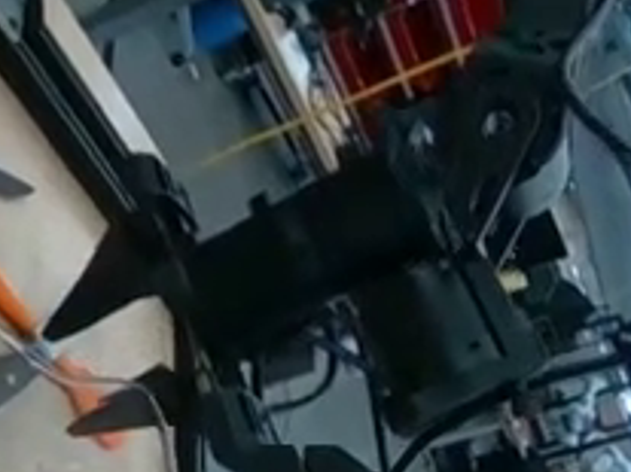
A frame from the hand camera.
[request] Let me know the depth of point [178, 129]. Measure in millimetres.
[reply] 4003
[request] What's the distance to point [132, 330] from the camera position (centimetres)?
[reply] 73.2
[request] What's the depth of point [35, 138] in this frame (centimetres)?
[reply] 68.0
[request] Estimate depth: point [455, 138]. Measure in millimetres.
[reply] 450
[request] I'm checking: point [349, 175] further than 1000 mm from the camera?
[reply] no
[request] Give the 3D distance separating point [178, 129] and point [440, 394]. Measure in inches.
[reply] 144.2
